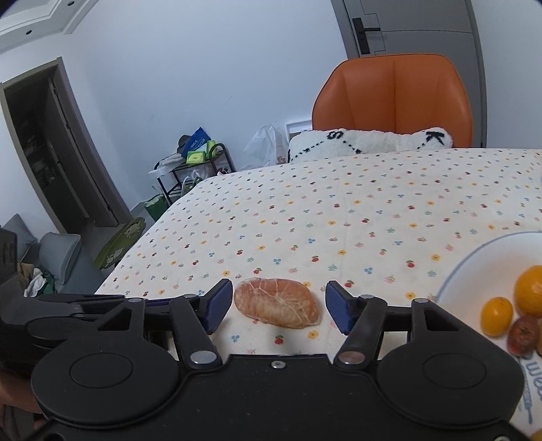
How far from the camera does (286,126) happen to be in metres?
1.605

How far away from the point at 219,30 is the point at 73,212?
2.983 meters

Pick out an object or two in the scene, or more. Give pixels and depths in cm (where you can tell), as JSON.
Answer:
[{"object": "small reddish fruit", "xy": [523, 334]}, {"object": "white plate", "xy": [474, 268], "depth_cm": 13.0}, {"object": "peeled citrus segment", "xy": [277, 302], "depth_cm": 18.9}]

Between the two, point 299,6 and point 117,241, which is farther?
point 117,241

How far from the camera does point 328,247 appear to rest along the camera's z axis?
0.804 feet

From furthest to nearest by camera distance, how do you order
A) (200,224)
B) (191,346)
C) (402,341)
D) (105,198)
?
(105,198)
(200,224)
(402,341)
(191,346)

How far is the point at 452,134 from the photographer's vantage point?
46.0 cm

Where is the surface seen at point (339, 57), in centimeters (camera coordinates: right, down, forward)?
(36.4, -99.4, 124.2)

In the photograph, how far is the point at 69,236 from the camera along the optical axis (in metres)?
1.184

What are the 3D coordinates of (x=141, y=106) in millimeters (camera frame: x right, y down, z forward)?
(-1183, -1016, 1778)

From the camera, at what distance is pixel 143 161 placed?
7.078ft

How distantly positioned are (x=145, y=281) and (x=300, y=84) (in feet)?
4.967

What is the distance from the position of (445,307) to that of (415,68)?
2.189 ft

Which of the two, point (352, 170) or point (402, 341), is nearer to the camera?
point (402, 341)

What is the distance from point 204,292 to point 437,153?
38.6 cm

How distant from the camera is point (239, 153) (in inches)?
72.83

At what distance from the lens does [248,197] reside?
38.7cm

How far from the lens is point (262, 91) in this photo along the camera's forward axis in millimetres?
1510
